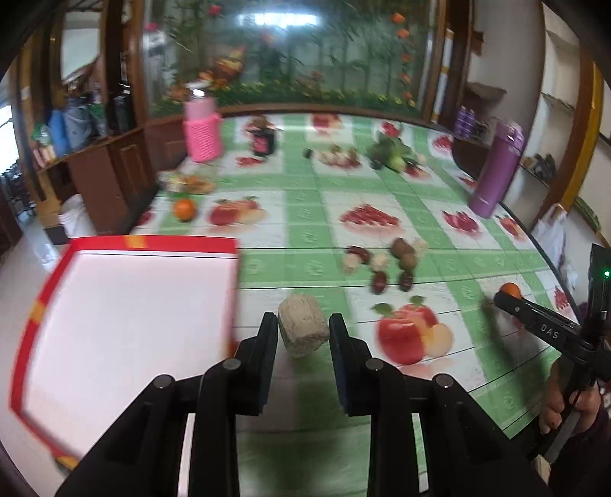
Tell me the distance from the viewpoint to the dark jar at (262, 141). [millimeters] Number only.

459

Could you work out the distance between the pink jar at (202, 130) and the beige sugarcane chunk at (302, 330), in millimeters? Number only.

467

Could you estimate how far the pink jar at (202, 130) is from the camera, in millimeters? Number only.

406

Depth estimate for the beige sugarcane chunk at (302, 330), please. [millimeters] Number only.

120

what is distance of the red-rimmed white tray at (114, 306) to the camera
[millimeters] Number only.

190

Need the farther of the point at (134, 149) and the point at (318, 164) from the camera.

point at (134, 149)

